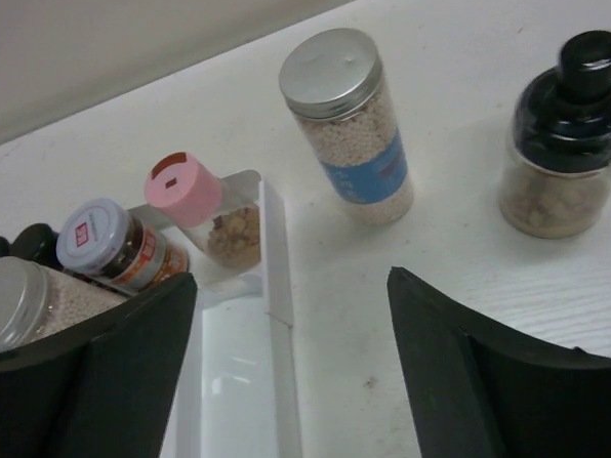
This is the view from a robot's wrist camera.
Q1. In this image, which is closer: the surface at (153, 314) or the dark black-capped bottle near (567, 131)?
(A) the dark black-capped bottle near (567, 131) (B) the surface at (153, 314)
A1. B

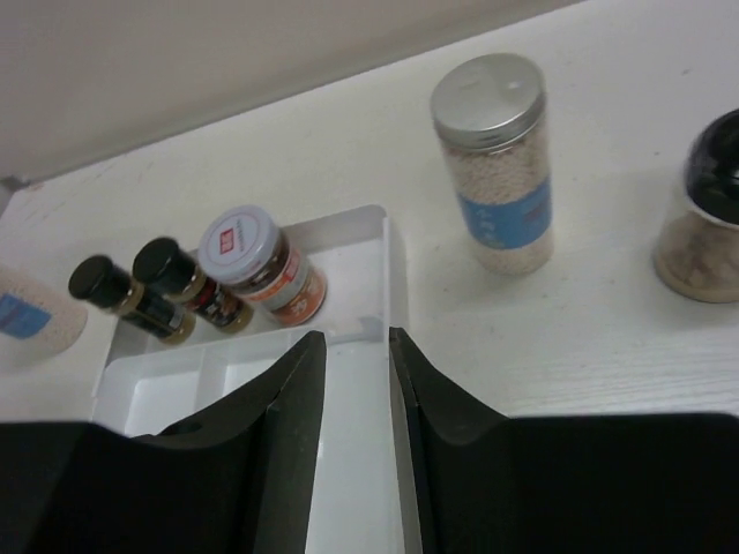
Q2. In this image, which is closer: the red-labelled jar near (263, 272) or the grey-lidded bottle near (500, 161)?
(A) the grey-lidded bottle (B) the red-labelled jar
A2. A

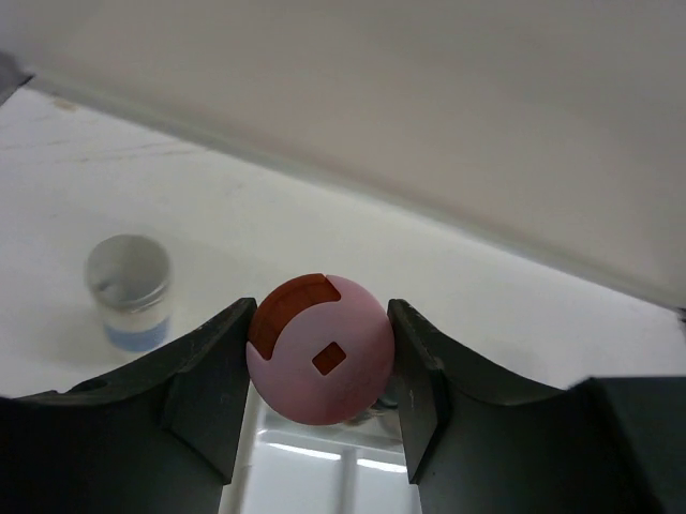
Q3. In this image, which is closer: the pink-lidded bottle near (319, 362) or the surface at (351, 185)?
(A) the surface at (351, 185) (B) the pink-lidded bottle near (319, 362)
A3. B

